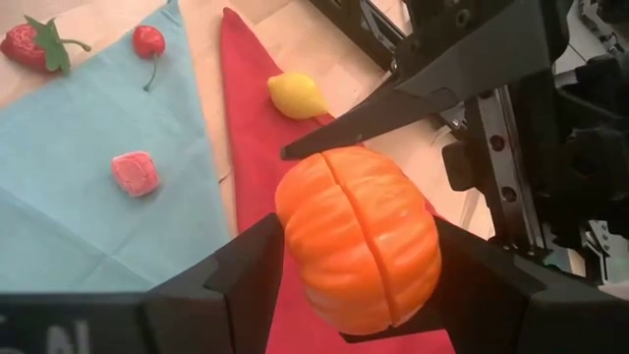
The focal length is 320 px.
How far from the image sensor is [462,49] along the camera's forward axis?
10.6cm

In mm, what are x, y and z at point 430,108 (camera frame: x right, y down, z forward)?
(41, -23, 110)

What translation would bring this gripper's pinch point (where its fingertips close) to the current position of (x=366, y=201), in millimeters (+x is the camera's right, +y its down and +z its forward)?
(4, -11, -24)

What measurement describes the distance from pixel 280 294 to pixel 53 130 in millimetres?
199

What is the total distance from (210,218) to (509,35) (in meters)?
0.215

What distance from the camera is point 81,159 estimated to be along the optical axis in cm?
21.9

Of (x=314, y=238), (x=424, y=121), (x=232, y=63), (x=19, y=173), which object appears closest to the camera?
(x=314, y=238)

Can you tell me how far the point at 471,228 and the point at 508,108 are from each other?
0.309 meters

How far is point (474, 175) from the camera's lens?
0.149m

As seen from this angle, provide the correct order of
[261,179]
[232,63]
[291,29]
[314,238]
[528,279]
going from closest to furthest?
[528,279] → [314,238] → [261,179] → [232,63] → [291,29]

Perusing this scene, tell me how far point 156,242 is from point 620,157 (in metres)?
0.246

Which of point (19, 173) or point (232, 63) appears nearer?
point (19, 173)

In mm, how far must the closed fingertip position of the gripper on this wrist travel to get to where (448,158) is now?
84

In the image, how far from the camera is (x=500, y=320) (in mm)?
62

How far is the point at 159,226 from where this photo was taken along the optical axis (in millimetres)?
225

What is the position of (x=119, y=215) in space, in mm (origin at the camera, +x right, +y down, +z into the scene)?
(-132, 28, 216)

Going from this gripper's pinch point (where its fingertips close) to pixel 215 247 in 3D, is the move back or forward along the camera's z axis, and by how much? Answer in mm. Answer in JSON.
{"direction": "forward", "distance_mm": 128}

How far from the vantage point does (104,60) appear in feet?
0.833

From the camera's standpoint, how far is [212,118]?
0.924ft

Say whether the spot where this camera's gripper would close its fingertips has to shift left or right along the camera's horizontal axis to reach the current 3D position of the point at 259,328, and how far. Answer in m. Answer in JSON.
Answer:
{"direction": "left", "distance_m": 0.025}

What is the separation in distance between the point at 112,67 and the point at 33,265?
15.6cm

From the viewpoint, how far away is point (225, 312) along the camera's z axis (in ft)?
0.199

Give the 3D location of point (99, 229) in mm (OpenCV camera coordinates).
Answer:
(-140, 36, 208)

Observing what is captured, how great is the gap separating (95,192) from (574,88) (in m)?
0.272

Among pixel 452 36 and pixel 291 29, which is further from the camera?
pixel 291 29

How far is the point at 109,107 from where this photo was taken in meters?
0.242
